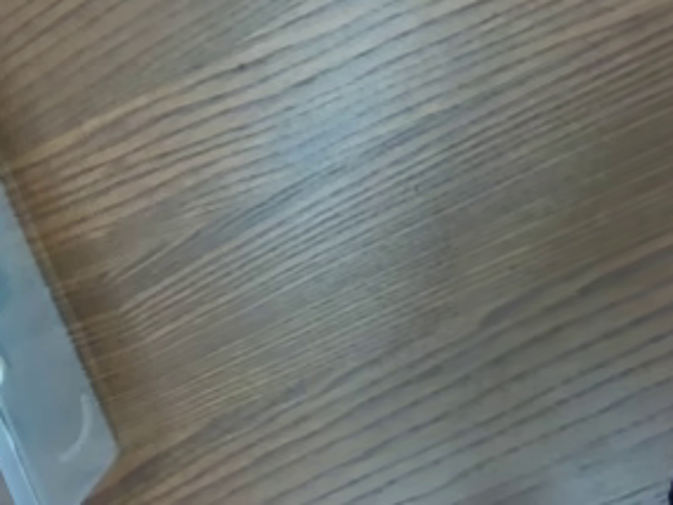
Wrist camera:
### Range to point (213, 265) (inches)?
approximately 15.0 in

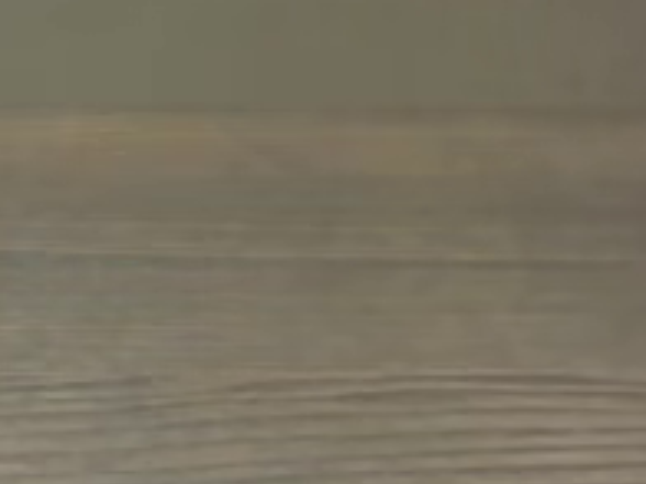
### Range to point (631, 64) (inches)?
approximately 26.9 in

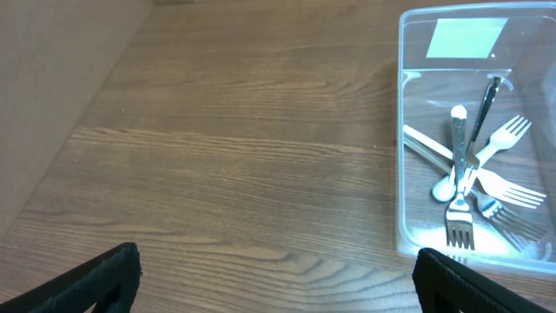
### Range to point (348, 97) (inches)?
approximately 17.7 in

